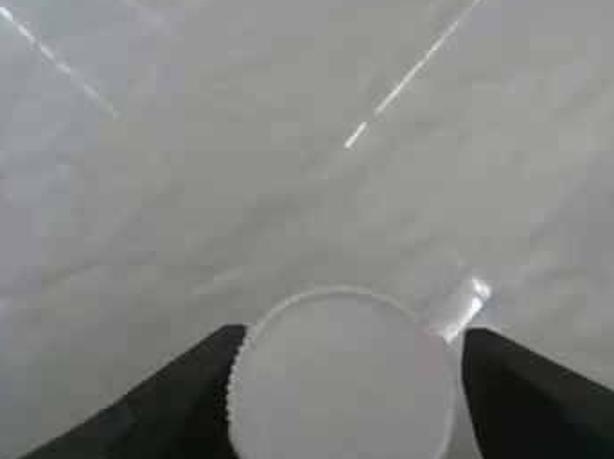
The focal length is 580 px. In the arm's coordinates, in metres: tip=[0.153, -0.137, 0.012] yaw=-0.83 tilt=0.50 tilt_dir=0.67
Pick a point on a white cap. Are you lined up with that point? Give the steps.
White cap: pixel (342, 400)
Spot straight below the gripper: (358, 350)
Gap right in the picture ~ -0.006 m
Gap up in the picture ~ -0.005 m
Picture right, in the arm's axes = (cos(yaw), sin(yaw)) = (cos(-0.83), sin(-0.83)) = (0.675, -0.738)
Picture up, in the arm's axes = (-sin(yaw), cos(yaw)) = (0.738, 0.675)
Move = gap right * picture right + gap up * picture up = -0.006 * (0.675, -0.738) + (-0.005) * (0.738, 0.675) = (-0.008, 0.001) m
New position = tip + move = (0.153, -0.137) + (-0.008, 0.001) = (0.145, -0.136) m
Length of the move = sqrt((-0.008)**2 + 0.001**2) = 0.008 m
Lined up (within 0.02 m)? 0.008 < 0.02, so yes
